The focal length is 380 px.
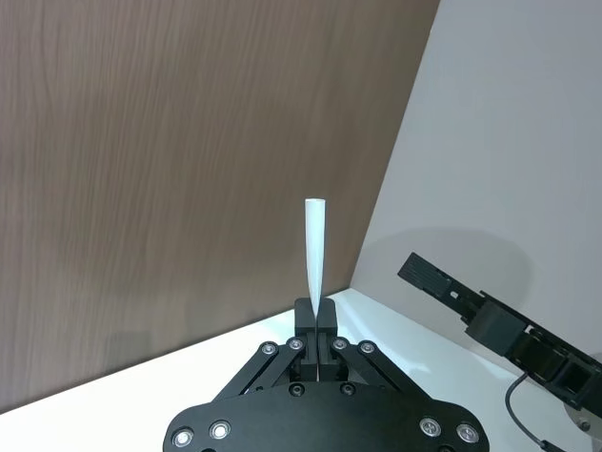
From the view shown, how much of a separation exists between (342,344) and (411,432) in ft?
0.147

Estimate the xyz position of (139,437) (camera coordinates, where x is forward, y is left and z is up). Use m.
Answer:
(0.379, 0.166, -0.216)

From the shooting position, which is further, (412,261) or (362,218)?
(362,218)

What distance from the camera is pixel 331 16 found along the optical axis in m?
0.513

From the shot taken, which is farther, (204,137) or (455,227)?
(455,227)

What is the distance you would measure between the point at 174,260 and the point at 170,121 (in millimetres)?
170

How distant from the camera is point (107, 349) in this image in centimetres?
43.4

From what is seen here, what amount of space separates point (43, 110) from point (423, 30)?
67.2 cm

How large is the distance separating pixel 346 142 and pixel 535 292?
446 millimetres

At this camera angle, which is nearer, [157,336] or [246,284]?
[157,336]

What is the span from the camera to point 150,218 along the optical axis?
414 mm

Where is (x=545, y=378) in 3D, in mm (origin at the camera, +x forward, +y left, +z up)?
(170, -112, -70)

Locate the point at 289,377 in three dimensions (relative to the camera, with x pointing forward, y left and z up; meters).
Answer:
(0.153, 0.005, -0.062)

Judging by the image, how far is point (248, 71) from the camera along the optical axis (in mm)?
440

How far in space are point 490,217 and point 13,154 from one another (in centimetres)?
72.7

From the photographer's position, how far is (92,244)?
1.223 ft

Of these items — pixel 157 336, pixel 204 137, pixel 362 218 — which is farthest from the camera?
pixel 362 218

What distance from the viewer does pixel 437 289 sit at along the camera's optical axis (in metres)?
0.245

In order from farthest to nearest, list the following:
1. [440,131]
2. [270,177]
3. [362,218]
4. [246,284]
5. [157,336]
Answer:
[362,218] → [440,131] → [246,284] → [270,177] → [157,336]

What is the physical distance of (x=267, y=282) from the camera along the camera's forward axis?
63.9 cm

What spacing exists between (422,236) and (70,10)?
2.282 feet

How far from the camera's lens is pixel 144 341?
47.4 centimetres

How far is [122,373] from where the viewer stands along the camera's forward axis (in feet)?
1.493
